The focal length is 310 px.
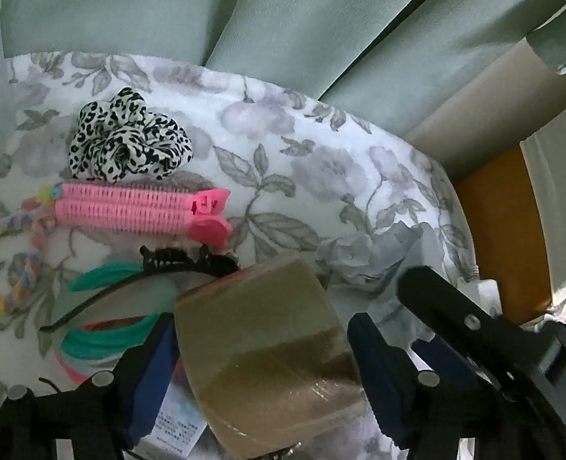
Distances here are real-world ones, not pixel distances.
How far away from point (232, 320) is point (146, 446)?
8.0 cm

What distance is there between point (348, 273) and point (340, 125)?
0.181 meters

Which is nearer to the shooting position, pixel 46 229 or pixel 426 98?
pixel 46 229

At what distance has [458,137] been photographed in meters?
0.317

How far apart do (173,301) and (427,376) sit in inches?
4.24

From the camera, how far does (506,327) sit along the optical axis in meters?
0.088

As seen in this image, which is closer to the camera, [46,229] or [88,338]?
[88,338]

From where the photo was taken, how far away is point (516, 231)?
26.3 cm

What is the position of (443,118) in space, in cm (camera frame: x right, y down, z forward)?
(18.6, -12.8, 30.5)

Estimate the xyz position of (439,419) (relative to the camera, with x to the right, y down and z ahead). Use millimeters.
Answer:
(39, 45, 58)

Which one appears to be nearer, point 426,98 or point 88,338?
point 88,338

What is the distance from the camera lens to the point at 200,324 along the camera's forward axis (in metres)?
0.105

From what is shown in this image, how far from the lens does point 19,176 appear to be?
5.87 inches

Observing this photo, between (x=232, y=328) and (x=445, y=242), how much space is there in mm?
268

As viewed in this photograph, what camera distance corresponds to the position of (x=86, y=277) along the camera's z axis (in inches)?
5.19

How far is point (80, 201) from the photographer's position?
145mm

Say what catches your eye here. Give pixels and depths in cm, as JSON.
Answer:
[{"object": "tape roll", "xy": [269, 356], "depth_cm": 9.7}, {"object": "floral-covered table", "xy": [314, 175], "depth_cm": 24.9}]

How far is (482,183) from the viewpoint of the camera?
315 millimetres
